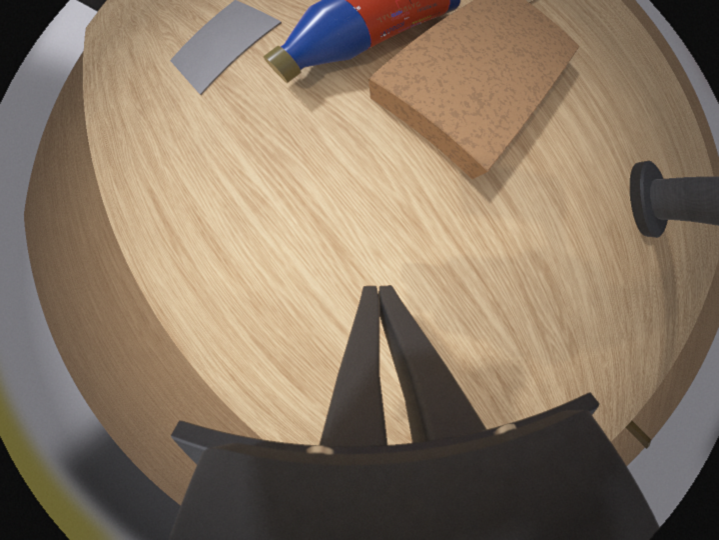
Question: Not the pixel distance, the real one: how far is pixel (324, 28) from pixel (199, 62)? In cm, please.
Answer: 16.5

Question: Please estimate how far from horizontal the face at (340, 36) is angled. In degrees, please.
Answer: 61

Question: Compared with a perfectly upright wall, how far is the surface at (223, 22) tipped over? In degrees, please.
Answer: 90

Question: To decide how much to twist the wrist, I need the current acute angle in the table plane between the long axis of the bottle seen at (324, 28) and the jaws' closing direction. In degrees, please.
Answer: 38

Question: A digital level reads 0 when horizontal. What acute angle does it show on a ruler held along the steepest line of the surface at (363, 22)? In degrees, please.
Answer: 55

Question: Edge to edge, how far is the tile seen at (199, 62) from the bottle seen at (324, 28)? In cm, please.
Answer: 5.7

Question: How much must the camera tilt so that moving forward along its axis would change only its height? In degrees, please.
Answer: 11

